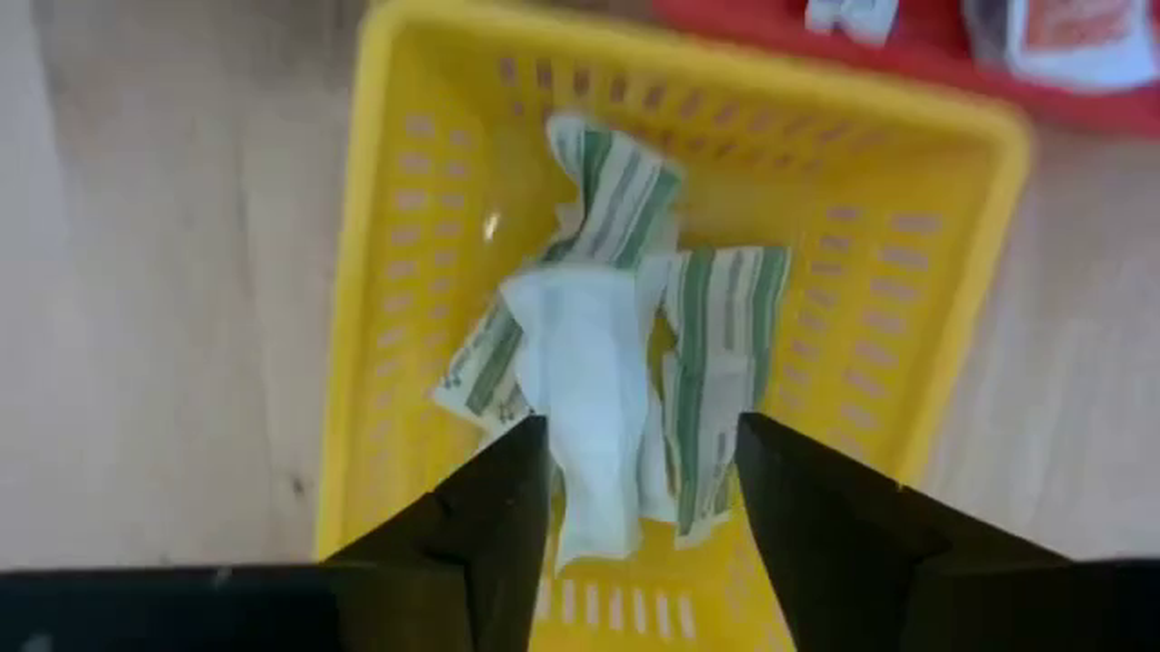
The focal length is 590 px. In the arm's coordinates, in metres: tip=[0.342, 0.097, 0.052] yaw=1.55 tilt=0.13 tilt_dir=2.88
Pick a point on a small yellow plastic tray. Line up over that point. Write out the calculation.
Small yellow plastic tray: pixel (408, 272)
Going straight down, the gripper lands at: (624, 385)
Gap right in the picture ≈ -0.045 m
Gap up in the picture ≈ 0.028 m
Picture right, in the arm's axes = (cos(yaw), sin(yaw)) = (cos(1.55), sin(1.55)) = (0.021, 1.000)
Picture up, in the arm's axes = (-sin(yaw), cos(yaw)) = (-1.000, 0.021)
Move = gap right · picture right + gap up · picture up = -0.045 · (0.021, 1.000) + 0.028 · (-1.000, 0.021) = (-0.029, -0.044) m
Target = tip + move = (0.342, 0.097) + (-0.029, -0.044) = (0.313, 0.053) m
Length of the move = √((-0.029)² + (-0.044)²) = 0.053 m
Lined up already (within 0.02 m)? 0.053 ≥ 0.02, so no
